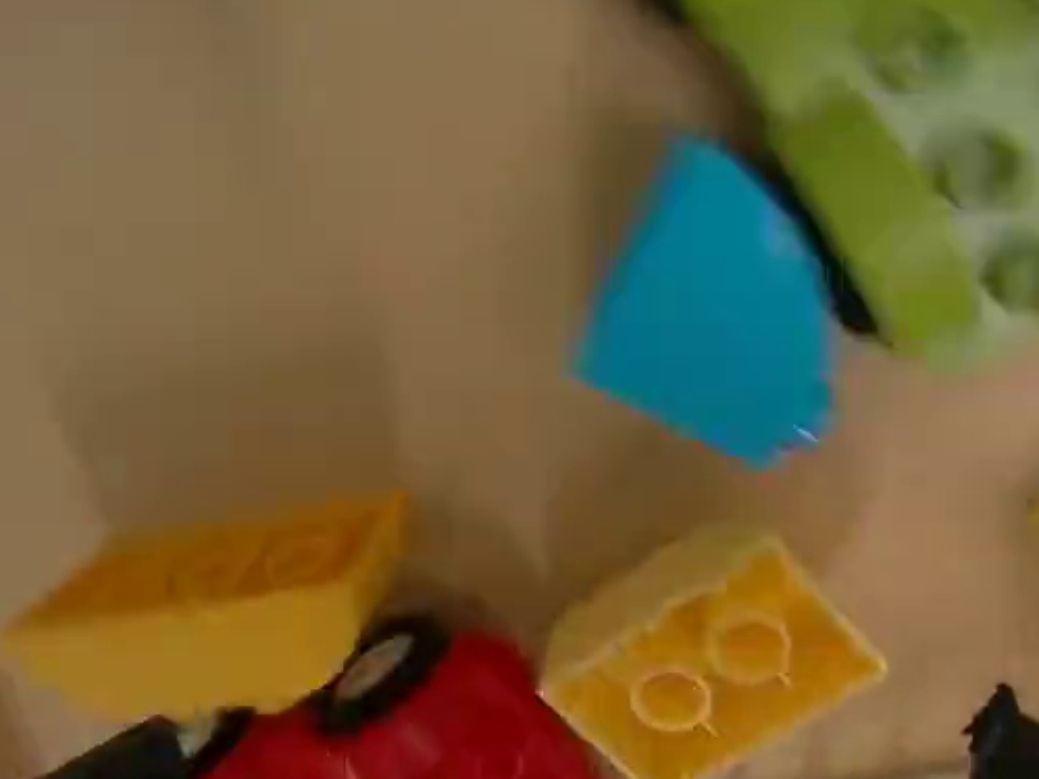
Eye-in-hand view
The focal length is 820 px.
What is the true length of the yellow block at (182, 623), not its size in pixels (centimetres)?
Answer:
6.3
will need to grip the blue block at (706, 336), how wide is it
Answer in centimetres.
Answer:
2.8
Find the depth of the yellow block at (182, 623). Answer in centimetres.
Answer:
12.6
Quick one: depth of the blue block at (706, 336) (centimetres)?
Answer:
9.9
